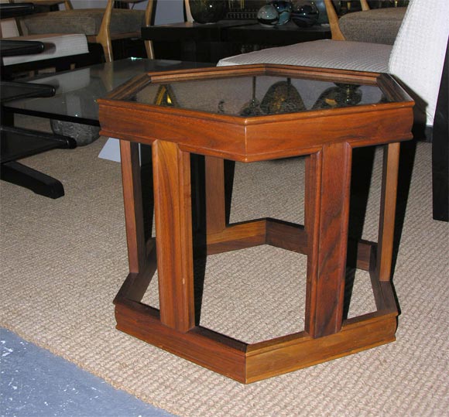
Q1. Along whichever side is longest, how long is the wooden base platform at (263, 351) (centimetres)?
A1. 56.4 cm

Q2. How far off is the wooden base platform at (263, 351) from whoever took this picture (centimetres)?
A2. 179.0 cm

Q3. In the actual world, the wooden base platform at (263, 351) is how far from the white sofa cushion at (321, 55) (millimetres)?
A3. 1225 mm

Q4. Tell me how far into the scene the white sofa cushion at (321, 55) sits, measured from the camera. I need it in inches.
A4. 108.3 in

